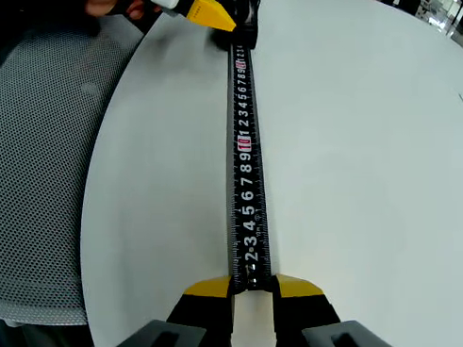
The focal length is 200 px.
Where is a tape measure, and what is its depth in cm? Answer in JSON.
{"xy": [247, 220], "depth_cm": 12.1}
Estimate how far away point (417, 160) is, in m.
0.15
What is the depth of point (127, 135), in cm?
17.0
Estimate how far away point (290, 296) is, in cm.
8.1
